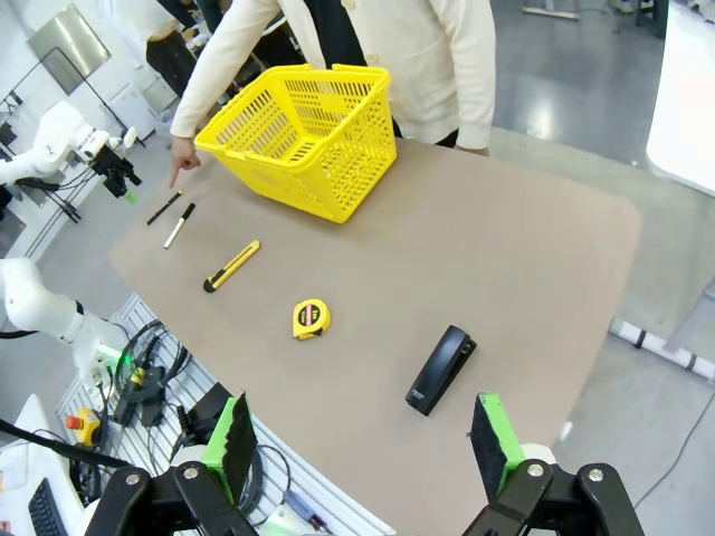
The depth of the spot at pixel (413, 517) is 438 millimeters.
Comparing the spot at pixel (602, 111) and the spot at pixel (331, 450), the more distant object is the spot at pixel (602, 111).
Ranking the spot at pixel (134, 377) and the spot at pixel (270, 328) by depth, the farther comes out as the spot at pixel (134, 377).
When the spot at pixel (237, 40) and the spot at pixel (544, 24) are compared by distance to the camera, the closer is the spot at pixel (237, 40).
